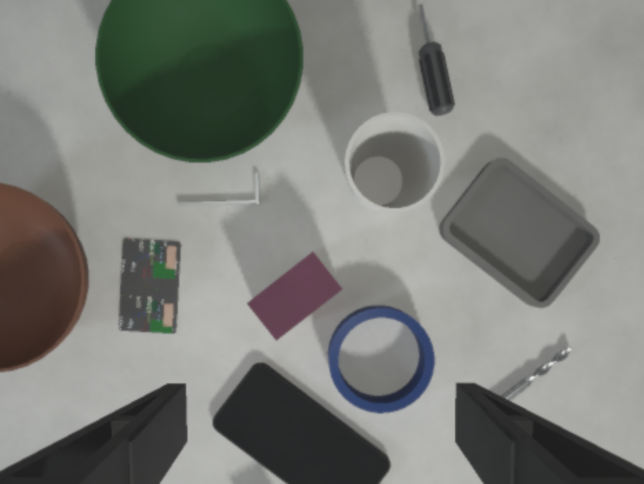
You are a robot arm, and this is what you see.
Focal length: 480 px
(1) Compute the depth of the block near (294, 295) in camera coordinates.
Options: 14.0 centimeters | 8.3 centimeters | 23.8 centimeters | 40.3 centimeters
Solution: 40.3 centimeters
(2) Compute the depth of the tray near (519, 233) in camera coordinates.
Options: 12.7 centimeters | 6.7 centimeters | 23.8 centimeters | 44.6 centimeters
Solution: 44.6 centimeters
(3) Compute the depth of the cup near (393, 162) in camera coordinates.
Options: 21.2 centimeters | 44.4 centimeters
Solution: 44.4 centimeters
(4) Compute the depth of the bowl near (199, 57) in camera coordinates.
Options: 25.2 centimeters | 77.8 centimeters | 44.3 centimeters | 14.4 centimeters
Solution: 44.3 centimeters
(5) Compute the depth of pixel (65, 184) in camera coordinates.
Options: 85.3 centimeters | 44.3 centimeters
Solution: 44.3 centimeters
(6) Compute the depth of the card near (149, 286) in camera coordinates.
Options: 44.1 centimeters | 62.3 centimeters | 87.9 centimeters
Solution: 44.1 centimeters
